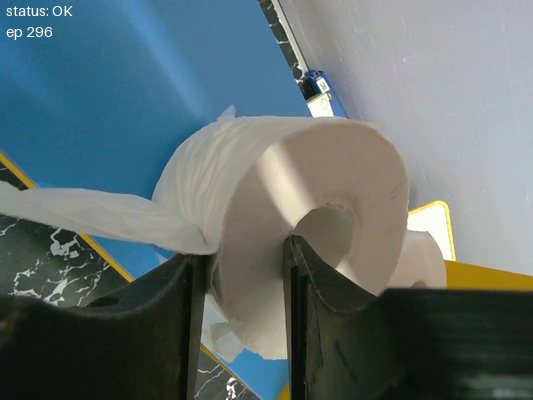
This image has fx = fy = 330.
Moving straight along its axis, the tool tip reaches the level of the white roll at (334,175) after 1 cm.
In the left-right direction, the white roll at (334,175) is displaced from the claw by 4 cm to the right.
